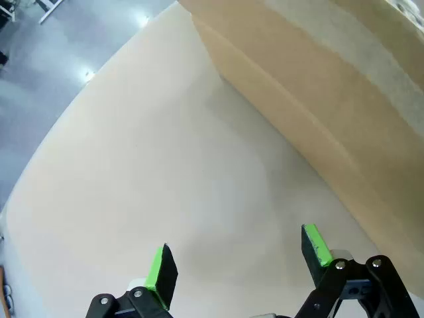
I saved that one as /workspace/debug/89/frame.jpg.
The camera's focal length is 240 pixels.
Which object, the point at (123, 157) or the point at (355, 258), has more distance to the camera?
the point at (123, 157)
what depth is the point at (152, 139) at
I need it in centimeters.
about 28.1 cm
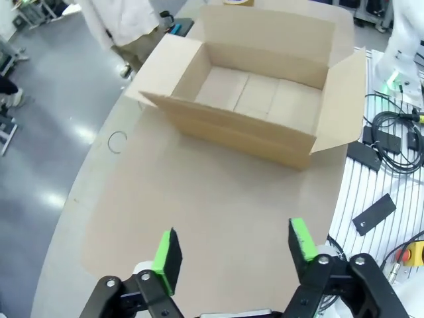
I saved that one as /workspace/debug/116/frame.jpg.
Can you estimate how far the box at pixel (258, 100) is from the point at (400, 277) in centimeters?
about 67.5 cm
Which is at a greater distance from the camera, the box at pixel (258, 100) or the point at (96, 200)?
the point at (96, 200)
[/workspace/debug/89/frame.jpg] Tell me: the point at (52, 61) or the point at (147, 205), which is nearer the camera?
the point at (147, 205)
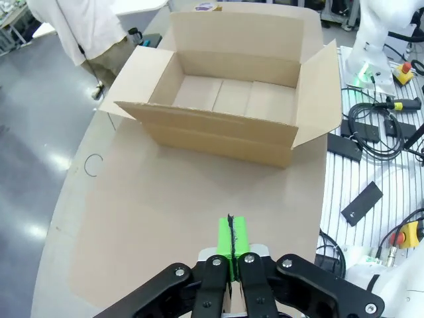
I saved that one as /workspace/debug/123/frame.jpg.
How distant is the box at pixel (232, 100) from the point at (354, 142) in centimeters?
about 42.3 cm
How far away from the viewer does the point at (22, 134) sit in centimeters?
about 216.5 cm
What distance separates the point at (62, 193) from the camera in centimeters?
about 169.8 cm
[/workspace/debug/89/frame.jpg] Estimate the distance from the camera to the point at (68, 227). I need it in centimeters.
about 29.7 cm
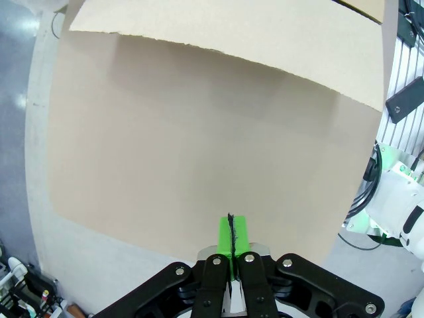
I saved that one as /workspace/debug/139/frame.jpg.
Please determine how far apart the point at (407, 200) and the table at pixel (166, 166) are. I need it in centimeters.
about 48.5 cm
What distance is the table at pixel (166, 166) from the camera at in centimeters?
about 39.5 cm
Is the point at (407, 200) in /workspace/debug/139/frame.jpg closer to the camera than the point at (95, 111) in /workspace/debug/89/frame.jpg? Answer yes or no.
no
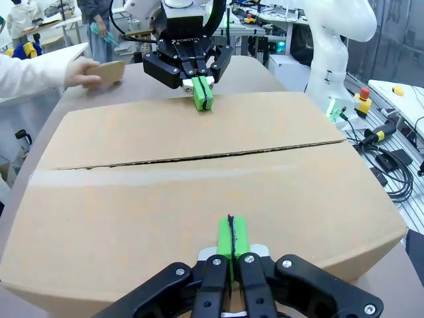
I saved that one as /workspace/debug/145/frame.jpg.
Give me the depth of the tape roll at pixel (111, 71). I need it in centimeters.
about 56.2 cm
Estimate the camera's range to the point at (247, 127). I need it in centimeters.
about 25.8 cm
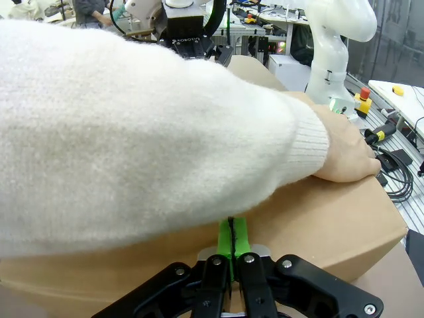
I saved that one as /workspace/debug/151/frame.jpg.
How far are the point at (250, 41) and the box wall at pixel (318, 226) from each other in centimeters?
about 225.1 cm
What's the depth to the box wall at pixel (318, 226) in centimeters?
about 16.9 cm
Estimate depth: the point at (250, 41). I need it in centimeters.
about 205.9 cm
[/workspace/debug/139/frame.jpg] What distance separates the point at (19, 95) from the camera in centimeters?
about 134.4 cm
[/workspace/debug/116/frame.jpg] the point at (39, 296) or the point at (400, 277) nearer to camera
the point at (400, 277)
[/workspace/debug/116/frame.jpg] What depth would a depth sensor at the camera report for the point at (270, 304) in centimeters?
about 45.6 cm
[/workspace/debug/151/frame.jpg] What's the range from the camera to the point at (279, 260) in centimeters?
about 9.7 cm
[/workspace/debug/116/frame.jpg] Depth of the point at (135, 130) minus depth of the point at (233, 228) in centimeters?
about 16.4 cm
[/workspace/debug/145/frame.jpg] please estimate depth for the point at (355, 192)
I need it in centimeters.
about 19.0 cm
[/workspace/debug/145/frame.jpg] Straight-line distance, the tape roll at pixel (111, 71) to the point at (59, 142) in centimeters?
about 39.3 cm
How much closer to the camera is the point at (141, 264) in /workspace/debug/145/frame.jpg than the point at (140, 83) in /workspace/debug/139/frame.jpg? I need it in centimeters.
21.8 cm
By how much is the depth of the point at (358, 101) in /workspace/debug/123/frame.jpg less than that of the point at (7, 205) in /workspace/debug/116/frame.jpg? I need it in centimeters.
119.6 cm
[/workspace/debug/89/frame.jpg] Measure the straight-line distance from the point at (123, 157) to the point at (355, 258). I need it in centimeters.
about 29.4 cm
